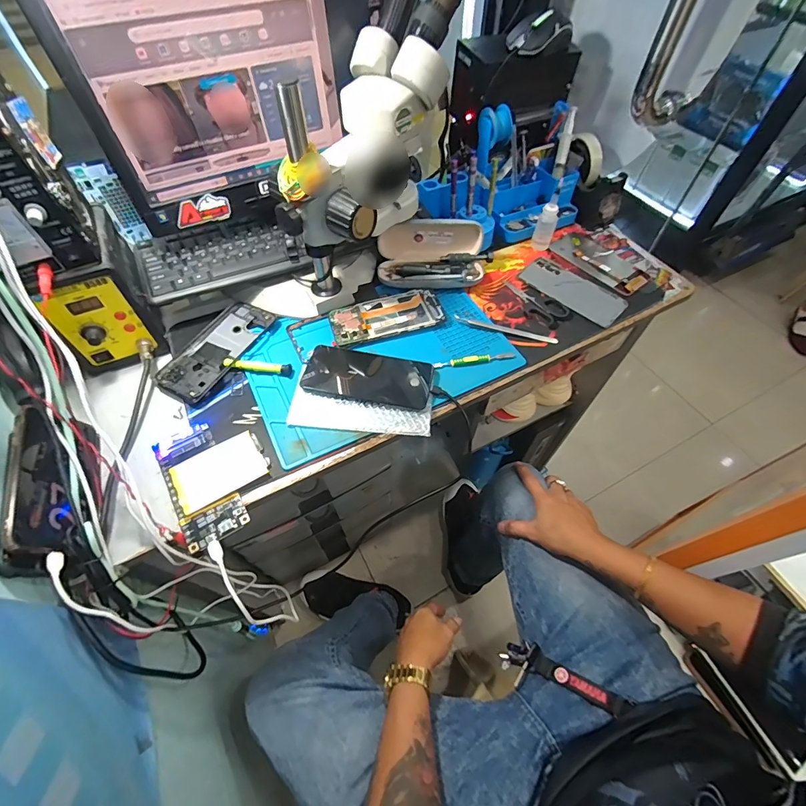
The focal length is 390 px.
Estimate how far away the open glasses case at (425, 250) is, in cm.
59.4
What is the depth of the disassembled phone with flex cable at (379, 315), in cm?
56.4
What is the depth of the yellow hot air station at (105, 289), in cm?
49.9
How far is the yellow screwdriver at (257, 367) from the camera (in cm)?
51.6
